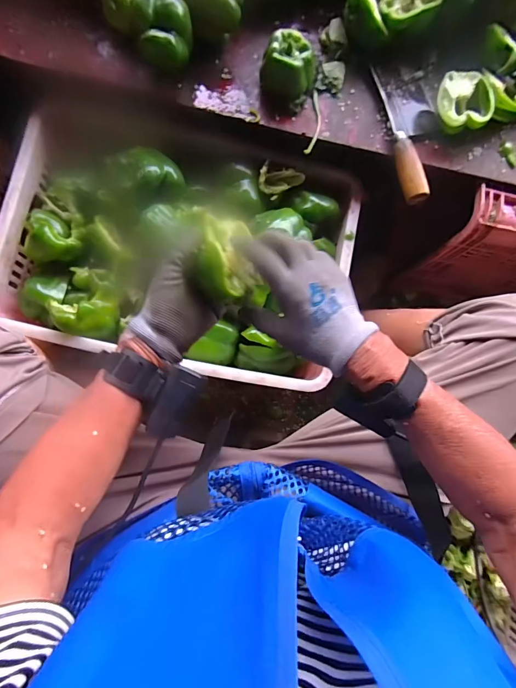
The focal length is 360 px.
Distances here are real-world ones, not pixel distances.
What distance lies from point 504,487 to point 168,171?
0.546 meters

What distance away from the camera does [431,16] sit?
1.694 ft

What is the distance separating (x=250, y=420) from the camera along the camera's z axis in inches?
31.41

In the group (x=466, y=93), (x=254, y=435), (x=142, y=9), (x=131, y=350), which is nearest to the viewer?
(x=131, y=350)

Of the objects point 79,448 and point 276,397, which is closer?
point 79,448

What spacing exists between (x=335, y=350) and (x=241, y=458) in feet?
0.617

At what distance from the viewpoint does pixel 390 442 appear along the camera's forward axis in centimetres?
42.6

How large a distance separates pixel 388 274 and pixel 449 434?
0.626 metres

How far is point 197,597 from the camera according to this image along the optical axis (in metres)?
0.190

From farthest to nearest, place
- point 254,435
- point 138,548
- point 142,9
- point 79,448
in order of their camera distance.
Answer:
1. point 254,435
2. point 142,9
3. point 79,448
4. point 138,548

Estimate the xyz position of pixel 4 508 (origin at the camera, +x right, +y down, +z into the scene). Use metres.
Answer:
(-0.198, 0.129, 0.284)

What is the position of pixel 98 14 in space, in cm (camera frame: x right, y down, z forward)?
(-24.6, -50.9, 56.1)

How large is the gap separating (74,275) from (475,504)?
58.1cm

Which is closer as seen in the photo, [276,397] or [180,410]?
[180,410]

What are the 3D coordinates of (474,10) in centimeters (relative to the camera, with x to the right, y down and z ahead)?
(30.7, -47.3, 51.4)

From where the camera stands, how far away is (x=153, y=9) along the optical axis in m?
0.447

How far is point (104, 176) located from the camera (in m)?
0.528

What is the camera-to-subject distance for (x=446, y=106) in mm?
510

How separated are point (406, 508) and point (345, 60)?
0.632 m

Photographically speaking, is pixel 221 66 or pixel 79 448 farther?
pixel 221 66

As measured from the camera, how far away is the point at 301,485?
34.4 centimetres

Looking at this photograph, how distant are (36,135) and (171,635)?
0.673 metres

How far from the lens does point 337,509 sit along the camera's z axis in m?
0.348
